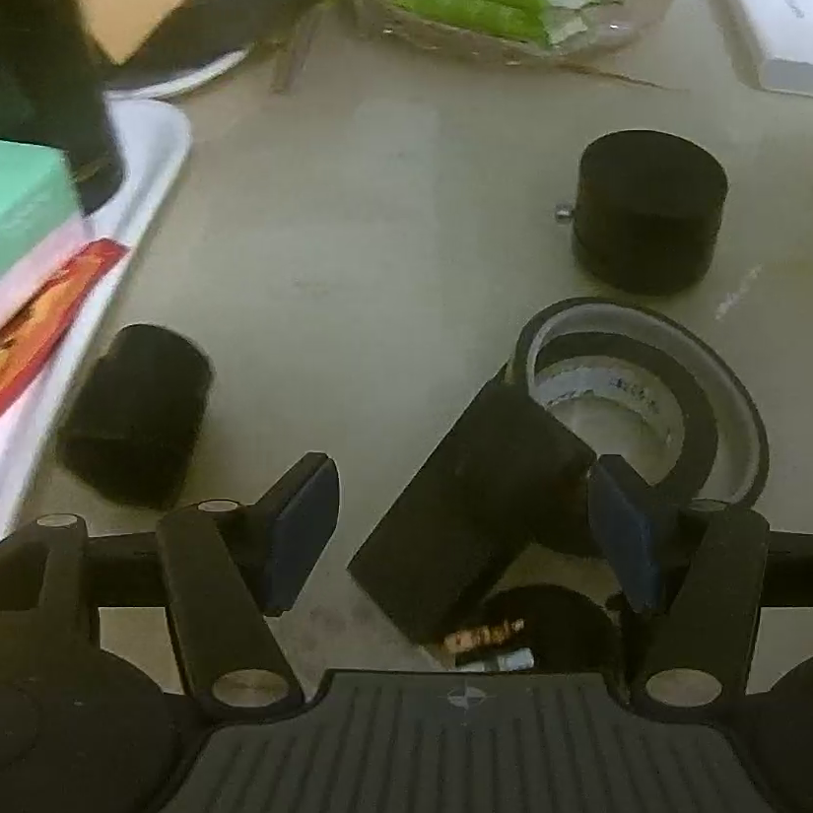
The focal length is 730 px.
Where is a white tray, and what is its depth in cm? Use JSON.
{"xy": [157, 160], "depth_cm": 32.6}
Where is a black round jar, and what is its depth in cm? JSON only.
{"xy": [651, 211], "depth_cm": 25.0}
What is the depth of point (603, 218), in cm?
26.1
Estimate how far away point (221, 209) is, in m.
0.321
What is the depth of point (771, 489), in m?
0.219
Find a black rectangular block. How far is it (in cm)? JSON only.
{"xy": [472, 514], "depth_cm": 17.7}
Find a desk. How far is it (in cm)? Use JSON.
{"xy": [373, 199], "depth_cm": 32.3}
